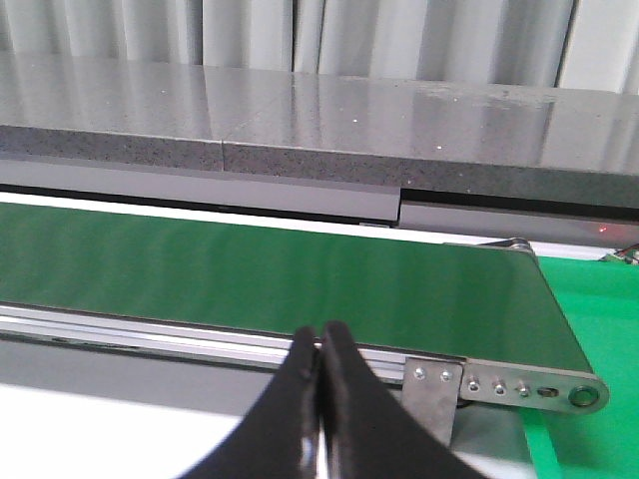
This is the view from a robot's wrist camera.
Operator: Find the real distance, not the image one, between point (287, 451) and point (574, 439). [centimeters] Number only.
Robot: 33.5
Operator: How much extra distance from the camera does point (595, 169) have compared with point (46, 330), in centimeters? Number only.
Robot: 22.5
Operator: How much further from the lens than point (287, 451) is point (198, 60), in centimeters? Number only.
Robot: 120.9
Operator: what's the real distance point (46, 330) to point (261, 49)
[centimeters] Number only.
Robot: 101.8
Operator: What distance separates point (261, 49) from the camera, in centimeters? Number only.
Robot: 121.3
